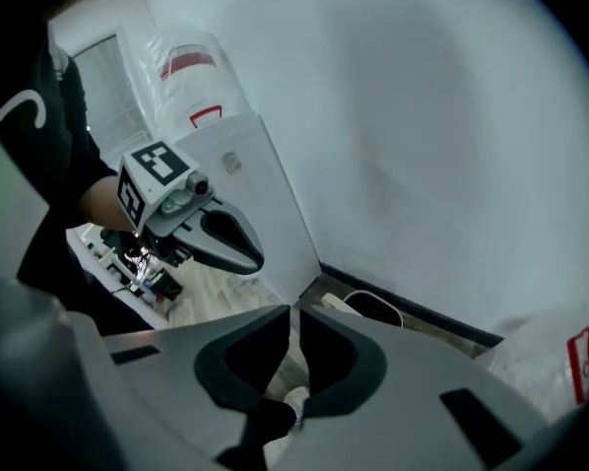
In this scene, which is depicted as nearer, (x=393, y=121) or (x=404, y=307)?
(x=393, y=121)

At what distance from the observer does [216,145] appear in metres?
0.374

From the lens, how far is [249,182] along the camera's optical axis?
477 millimetres

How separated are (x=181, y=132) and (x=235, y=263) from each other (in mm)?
555

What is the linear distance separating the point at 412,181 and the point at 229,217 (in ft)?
1.161

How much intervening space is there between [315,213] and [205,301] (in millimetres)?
1141

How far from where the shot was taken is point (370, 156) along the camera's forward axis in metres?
0.290

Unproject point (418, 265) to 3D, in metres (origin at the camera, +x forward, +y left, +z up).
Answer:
(0.364, -0.370, -0.090)

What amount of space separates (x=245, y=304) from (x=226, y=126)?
37.78 inches

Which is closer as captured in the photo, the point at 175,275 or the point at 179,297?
the point at 179,297

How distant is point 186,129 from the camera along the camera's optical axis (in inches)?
14.78

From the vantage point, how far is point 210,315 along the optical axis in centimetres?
92.2

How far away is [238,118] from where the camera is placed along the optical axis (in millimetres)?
383

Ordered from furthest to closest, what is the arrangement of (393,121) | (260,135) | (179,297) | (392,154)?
1. (179,297)
2. (260,135)
3. (392,154)
4. (393,121)

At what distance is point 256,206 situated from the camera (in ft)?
1.704

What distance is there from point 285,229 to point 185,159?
494 millimetres

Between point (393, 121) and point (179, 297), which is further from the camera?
point (179, 297)

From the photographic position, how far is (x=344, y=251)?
0.613m

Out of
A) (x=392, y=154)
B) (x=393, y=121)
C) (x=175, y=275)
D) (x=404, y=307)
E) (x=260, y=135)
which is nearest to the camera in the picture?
(x=393, y=121)

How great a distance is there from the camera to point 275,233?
1.971 ft

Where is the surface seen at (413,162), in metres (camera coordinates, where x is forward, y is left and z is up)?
(0.230, -0.234, 0.146)

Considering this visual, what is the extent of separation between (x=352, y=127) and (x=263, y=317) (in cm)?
37.5

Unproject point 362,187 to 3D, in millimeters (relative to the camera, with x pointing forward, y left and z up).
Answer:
(360, -179, 126)
